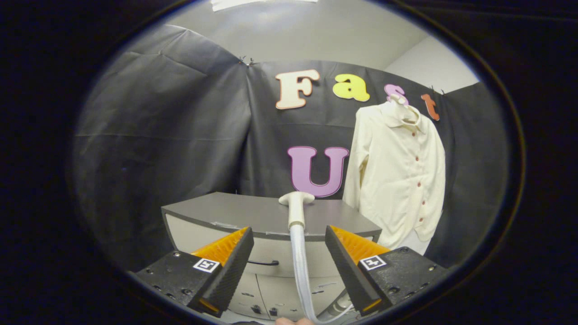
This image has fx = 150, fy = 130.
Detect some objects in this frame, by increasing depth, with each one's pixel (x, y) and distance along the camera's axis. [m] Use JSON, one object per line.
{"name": "white garment steamer", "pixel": [295, 201], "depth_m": 0.337}
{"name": "cream button-up shirt", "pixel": [395, 175], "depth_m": 0.370}
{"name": "purple letter S", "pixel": [390, 89], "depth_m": 0.720}
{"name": "yellow letter A", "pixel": [348, 86], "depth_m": 0.729}
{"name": "purple letter U", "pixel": [301, 156], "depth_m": 0.757}

